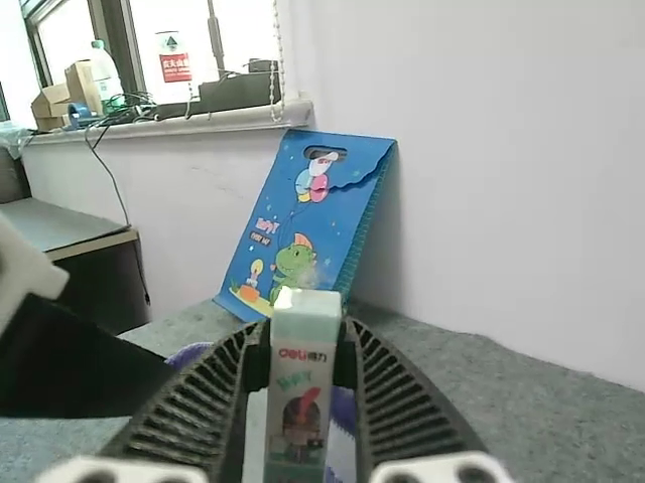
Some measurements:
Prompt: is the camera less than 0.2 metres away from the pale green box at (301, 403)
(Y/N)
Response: Y

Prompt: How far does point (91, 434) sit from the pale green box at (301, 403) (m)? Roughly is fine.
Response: 0.37

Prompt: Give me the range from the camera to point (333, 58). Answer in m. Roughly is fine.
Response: 0.55

